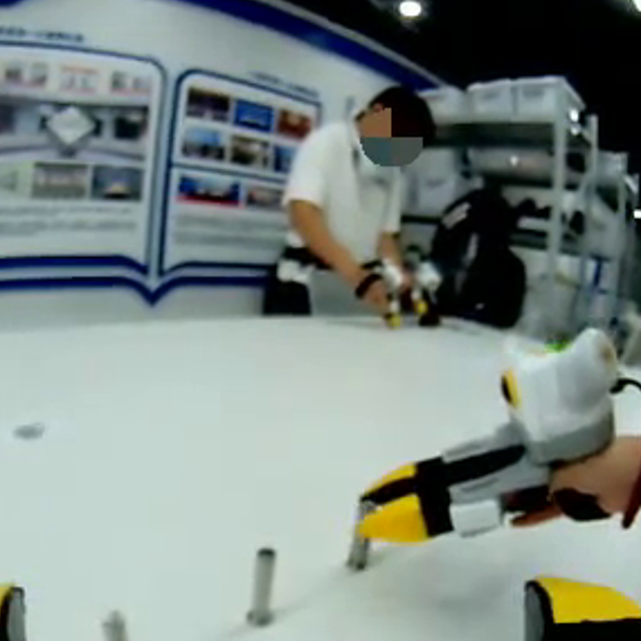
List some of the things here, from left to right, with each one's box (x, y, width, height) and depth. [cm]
white storage box: [403, 148, 67, 70], 258.6 cm
white storage box: [421, 85, 49, 39], 238.3 cm
black backpack: [430, 187, 96, 141], 230.4 cm
metal storage shelf: [432, 88, 205, 243], 177.8 cm
white storage box: [468, 81, 47, 40], 218.3 cm
white storage box: [511, 76, 74, 45], 193.7 cm
white storage box: [598, 151, 30, 29], 256.0 cm

